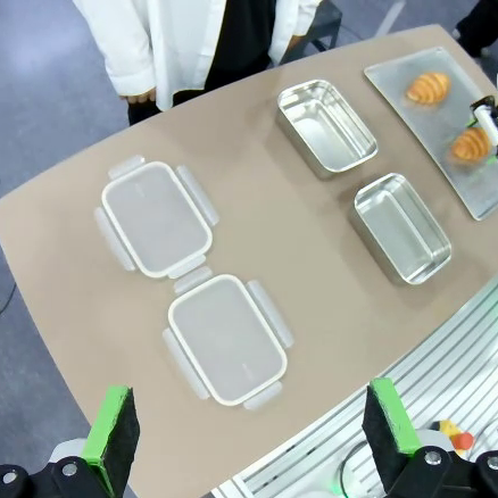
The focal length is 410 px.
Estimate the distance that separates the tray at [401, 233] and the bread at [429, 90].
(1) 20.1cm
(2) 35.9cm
(2) 35.9cm

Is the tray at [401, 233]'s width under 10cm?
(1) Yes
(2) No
(2) No

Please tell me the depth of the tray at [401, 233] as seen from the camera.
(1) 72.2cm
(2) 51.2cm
(1) 72.2cm

